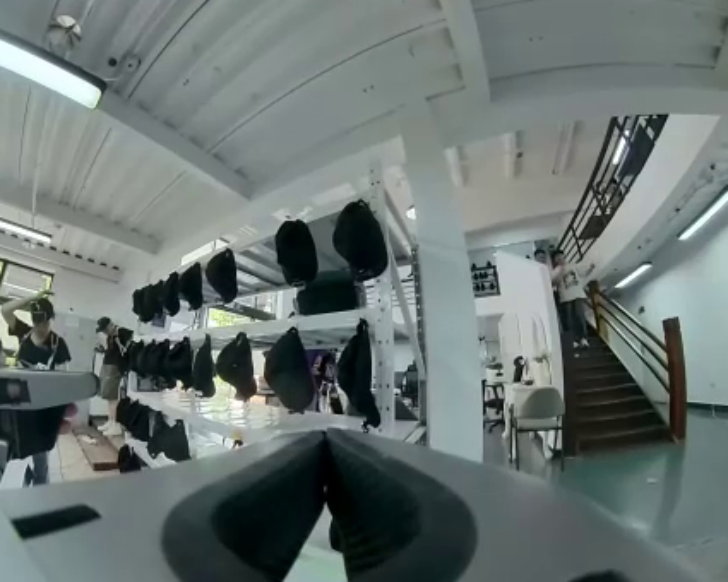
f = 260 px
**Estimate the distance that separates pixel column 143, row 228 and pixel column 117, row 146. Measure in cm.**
147cm

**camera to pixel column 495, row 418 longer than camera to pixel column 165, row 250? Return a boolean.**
True

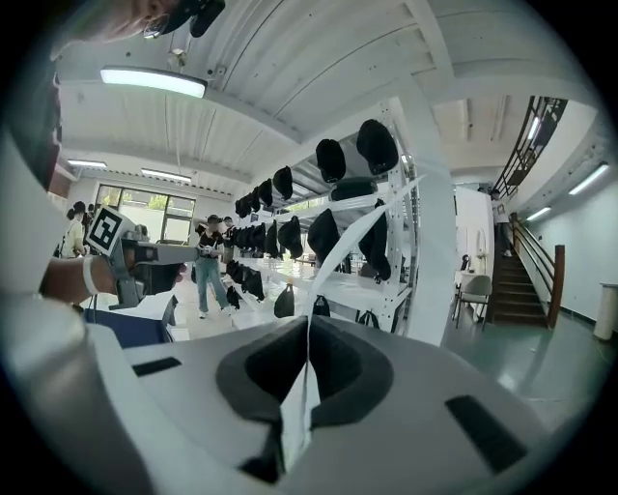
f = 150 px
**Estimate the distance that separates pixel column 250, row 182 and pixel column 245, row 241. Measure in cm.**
258cm

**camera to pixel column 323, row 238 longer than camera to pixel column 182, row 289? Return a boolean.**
False

